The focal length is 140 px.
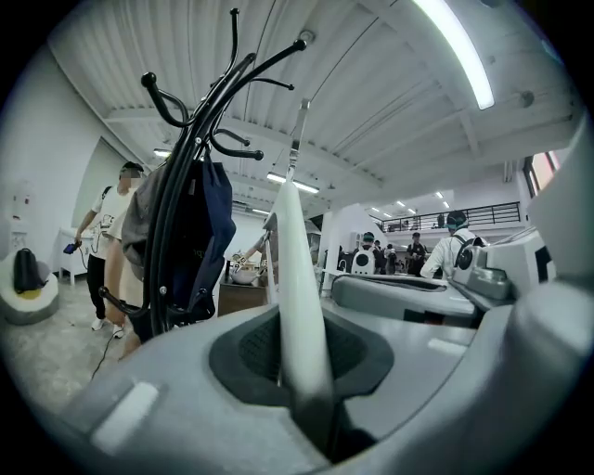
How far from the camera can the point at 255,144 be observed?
2.23m

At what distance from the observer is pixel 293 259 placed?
97 mm

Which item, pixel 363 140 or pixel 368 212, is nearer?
pixel 363 140

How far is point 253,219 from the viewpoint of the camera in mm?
4735

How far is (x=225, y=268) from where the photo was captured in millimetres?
1652

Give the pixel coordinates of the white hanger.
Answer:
[294,278]

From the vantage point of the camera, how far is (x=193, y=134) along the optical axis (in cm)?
17.9

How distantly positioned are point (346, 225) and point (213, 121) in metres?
4.10

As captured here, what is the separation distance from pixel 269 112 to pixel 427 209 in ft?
15.09

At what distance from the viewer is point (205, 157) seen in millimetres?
208

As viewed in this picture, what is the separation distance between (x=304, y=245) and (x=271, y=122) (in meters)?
2.38

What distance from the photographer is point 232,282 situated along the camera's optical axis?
140.3 cm

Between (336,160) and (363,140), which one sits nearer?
(363,140)

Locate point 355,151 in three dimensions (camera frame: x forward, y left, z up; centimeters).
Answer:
(207.7, -99.5, 144.4)

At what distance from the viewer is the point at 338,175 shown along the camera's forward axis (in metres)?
2.91

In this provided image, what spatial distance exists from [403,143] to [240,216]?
4.71 meters

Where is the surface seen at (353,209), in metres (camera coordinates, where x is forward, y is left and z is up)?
(4.045, -1.687, 0.822)

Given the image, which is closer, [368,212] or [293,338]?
[293,338]
